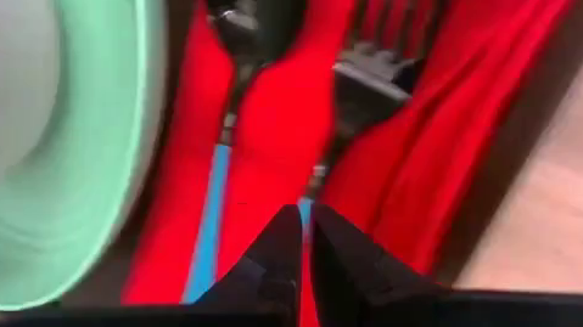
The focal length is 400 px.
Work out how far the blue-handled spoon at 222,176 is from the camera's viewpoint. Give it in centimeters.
14.5 cm

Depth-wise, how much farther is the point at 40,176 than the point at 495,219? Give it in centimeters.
7.4 cm

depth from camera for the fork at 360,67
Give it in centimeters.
11.5 cm

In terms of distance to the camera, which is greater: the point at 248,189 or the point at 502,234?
the point at 248,189

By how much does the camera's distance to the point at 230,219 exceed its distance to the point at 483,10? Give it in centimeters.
4.4 cm

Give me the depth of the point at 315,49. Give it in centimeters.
12.2 cm

